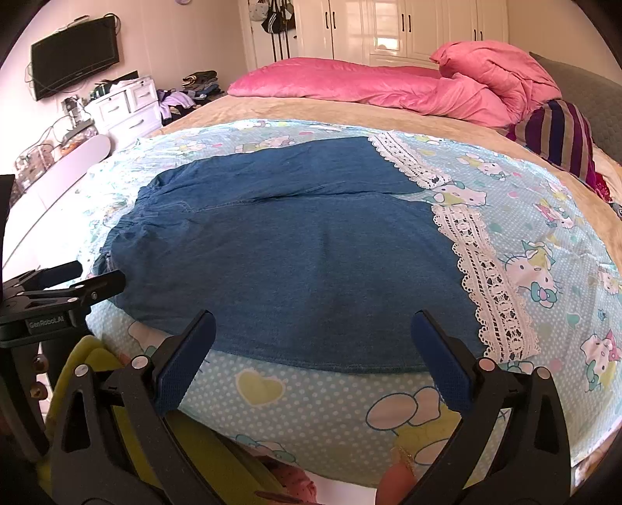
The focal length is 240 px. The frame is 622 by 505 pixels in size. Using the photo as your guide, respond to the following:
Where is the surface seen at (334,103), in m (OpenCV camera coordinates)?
(0.089, -0.538, 0.773)

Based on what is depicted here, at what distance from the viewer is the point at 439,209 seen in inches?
10.61

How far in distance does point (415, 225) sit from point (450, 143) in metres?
0.36

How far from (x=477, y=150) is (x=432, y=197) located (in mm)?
301

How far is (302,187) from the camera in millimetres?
320

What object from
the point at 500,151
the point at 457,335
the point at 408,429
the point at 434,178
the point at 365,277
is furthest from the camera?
the point at 500,151

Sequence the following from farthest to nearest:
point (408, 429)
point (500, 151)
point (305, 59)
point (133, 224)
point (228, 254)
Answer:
1. point (305, 59)
2. point (500, 151)
3. point (133, 224)
4. point (228, 254)
5. point (408, 429)

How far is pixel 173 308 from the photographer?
0.19 metres

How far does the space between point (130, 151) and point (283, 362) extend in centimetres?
90.0

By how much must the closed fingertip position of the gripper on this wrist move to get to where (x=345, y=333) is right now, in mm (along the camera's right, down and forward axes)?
(25, 27, 39)

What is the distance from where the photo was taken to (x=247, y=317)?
186mm

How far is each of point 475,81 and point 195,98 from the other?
2206mm

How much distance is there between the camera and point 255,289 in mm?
205

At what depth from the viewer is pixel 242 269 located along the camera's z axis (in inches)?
8.79

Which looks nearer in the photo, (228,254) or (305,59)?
(228,254)

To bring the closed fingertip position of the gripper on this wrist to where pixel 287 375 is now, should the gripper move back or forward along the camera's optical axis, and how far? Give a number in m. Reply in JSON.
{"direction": "forward", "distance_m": 0.024}

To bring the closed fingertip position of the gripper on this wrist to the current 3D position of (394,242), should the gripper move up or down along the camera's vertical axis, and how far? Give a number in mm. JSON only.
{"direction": "up", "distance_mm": 41}

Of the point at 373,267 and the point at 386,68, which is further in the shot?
the point at 386,68

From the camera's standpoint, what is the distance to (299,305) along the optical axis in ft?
0.62

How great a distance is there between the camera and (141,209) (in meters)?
0.31

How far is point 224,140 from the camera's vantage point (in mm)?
535

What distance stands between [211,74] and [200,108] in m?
1.45

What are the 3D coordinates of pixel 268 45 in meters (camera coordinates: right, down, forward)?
(-0.611, -2.894, 2.469)

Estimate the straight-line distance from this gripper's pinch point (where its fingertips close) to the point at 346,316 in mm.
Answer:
58

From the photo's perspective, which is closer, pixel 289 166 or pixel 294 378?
pixel 294 378

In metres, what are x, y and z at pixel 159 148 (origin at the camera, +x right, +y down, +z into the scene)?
(-0.461, -0.301, 0.580)

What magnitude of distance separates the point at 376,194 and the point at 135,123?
1.83m
